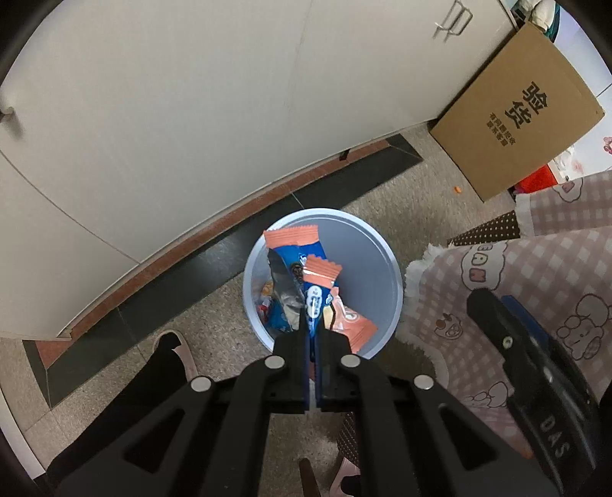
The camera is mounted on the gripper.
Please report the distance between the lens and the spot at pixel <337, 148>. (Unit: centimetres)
61.5 cm
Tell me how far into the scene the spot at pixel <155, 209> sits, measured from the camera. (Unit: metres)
0.343 m
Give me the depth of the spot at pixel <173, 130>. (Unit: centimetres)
23.6 cm
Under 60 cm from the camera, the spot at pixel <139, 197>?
Yes
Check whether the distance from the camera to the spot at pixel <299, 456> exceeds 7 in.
Yes
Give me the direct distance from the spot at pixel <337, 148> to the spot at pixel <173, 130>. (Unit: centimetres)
48.0 cm
